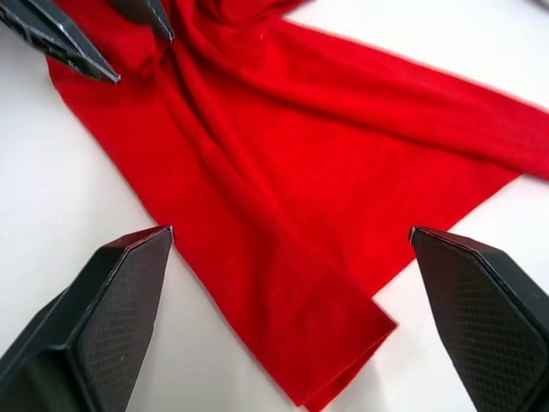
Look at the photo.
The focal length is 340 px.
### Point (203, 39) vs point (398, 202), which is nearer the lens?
Point (398, 202).

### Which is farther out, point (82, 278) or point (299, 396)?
Point (299, 396).

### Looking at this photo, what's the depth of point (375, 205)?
16 centimeters.

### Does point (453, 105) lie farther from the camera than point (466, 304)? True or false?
True.

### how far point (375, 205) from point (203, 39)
14 centimeters.

